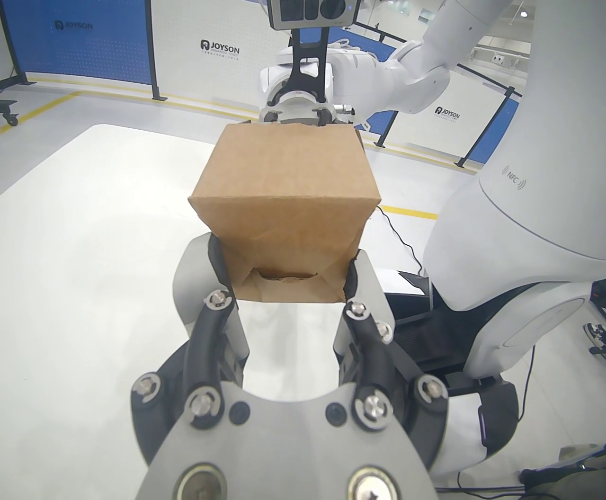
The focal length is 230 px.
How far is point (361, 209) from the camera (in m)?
0.09
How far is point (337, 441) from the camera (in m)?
0.05
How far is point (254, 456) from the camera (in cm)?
5.0
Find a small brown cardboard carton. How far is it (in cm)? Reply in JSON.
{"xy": [289, 198], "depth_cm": 8.6}
